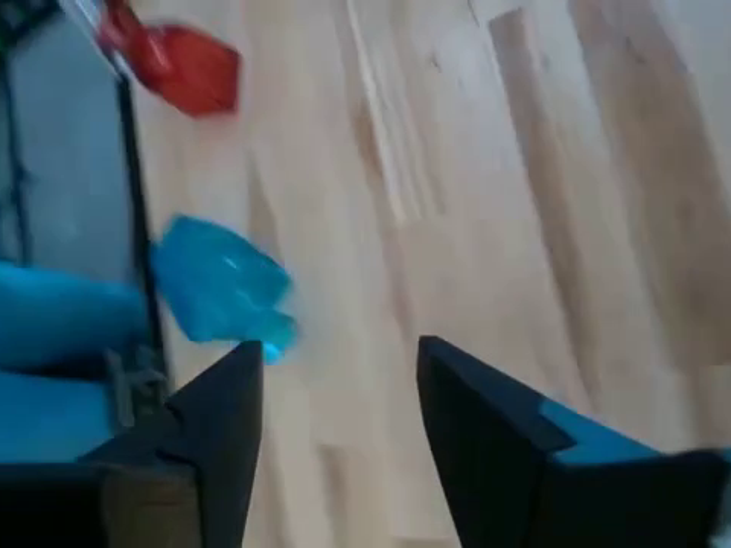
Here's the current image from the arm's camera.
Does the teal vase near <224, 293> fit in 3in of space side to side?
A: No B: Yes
A
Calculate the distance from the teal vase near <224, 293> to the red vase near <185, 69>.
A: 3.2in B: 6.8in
B
